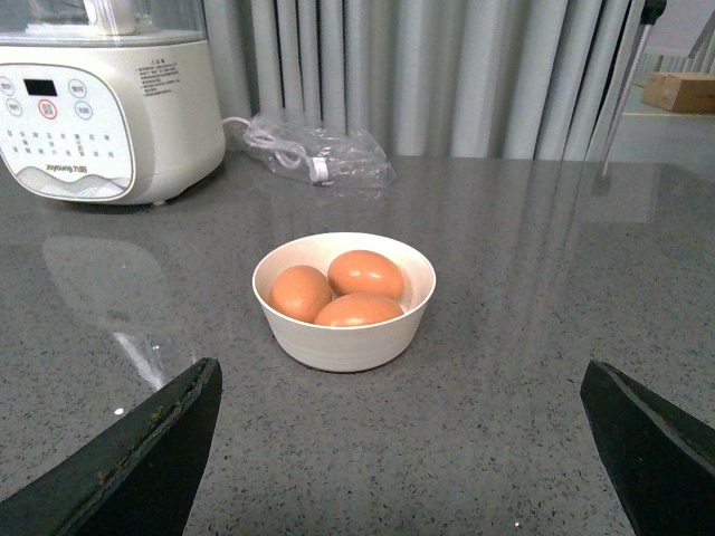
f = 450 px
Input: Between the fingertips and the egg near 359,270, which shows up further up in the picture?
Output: The egg near 359,270.
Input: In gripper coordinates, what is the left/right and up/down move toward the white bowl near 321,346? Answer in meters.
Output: left 0.030 and down 0.095
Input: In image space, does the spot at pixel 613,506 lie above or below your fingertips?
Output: Below.
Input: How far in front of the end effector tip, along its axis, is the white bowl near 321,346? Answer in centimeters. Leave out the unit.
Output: 12.5
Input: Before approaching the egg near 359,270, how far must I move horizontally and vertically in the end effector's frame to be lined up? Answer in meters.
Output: left 0.008 and down 0.084
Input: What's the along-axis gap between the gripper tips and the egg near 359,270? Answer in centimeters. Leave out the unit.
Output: 19.4
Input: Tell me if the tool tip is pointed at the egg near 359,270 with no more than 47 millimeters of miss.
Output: No.
